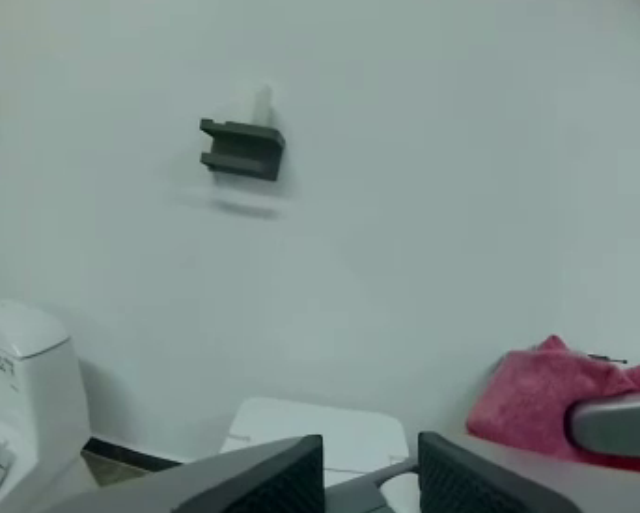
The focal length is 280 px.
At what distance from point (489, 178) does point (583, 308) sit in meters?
0.567

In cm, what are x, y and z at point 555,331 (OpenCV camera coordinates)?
(74.7, 22.2, 68.4)

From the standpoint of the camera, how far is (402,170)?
0.647 m

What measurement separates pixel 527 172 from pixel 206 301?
2.995 ft

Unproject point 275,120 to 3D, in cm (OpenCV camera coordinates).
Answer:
(-10.9, -31.6, 64.6)

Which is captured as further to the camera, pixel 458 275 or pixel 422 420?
pixel 422 420

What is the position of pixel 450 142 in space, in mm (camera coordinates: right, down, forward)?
(308, -290, 630)

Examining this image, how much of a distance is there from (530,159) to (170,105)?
36.47 inches

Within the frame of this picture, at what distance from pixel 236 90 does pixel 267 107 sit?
11.5cm

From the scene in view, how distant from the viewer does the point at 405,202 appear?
657 millimetres

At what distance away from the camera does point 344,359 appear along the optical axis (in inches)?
28.47

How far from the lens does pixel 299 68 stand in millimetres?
625

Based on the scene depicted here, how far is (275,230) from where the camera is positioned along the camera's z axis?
0.683m

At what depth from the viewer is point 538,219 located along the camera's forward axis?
0.641m

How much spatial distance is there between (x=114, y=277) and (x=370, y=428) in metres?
0.781

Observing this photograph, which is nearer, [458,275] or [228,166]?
[228,166]

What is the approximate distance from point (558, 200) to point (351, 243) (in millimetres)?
613

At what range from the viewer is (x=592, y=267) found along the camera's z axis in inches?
25.56

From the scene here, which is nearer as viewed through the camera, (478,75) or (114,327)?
(478,75)

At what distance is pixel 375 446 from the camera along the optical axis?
0.528m

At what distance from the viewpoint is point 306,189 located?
0.666 meters
